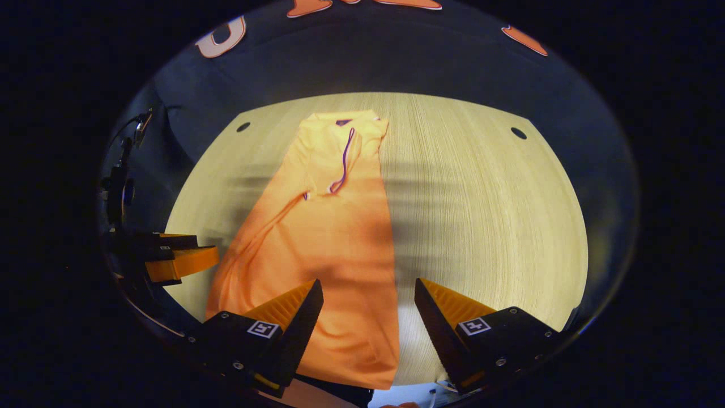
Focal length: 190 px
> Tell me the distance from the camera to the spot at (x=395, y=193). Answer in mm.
257
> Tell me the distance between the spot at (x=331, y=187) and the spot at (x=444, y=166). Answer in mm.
190
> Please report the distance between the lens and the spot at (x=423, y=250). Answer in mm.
211
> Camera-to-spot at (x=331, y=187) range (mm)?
250
